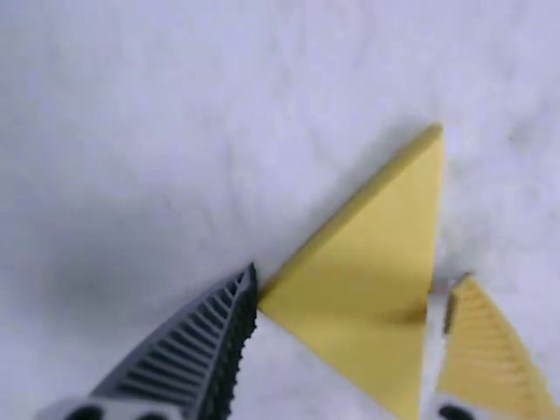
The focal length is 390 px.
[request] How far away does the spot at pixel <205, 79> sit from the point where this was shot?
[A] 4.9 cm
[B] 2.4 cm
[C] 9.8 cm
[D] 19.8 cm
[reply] C
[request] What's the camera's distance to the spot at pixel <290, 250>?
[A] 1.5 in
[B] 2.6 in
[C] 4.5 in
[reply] C
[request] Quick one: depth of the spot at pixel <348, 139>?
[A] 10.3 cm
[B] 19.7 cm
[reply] A
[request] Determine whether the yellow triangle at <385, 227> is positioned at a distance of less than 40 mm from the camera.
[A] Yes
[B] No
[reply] B
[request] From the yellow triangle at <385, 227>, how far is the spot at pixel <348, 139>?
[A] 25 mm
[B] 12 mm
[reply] A
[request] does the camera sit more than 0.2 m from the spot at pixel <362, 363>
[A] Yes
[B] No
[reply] B
